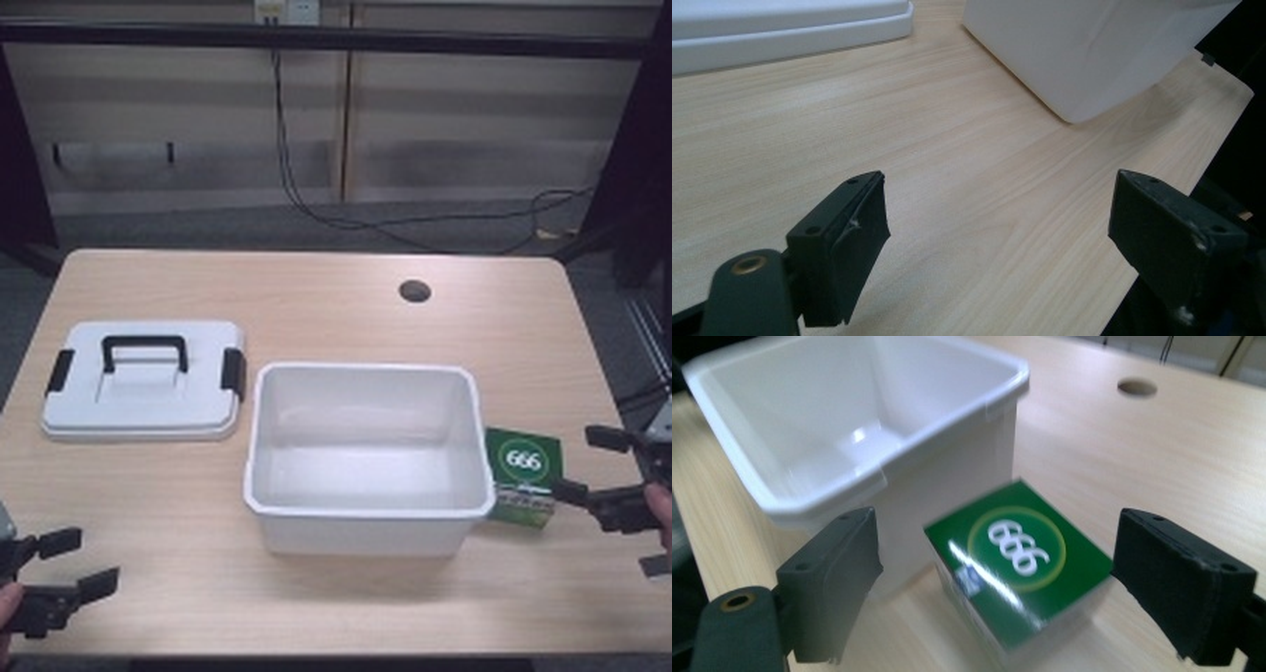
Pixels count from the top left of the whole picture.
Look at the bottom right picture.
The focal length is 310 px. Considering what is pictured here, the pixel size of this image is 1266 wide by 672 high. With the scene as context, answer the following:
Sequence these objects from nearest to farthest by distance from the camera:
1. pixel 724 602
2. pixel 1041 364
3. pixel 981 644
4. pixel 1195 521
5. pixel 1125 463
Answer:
1. pixel 724 602
2. pixel 981 644
3. pixel 1195 521
4. pixel 1125 463
5. pixel 1041 364

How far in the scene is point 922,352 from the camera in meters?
0.276

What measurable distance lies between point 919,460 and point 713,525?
276 mm

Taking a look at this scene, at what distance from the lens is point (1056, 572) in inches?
6.25

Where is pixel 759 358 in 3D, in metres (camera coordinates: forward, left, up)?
(0.281, 0.194, 0.136)

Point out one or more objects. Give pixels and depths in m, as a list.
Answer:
- small green box (1018, 562): 0.165 m

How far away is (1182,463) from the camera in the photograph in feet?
0.967

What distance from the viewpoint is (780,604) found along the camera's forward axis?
64 millimetres

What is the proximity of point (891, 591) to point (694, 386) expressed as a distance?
0.218 meters

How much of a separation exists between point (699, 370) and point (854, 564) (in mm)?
291

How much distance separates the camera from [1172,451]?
307 mm

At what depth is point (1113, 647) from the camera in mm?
198

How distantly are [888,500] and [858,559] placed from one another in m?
0.089

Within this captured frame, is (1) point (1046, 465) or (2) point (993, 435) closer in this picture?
(2) point (993, 435)

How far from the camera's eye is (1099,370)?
423 mm

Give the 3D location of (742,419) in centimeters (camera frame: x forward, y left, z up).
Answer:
(28.1, 21.0, 8.0)

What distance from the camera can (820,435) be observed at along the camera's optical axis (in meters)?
0.349

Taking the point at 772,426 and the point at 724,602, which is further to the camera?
the point at 772,426
